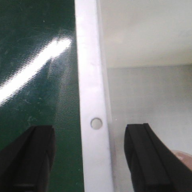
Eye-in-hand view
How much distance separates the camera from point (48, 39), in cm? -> 37 centimeters
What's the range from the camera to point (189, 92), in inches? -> 14 inches
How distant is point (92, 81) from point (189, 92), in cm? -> 28 centimeters
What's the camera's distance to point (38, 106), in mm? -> 334 millimeters
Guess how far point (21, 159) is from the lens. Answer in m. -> 0.08 meters
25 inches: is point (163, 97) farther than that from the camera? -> no
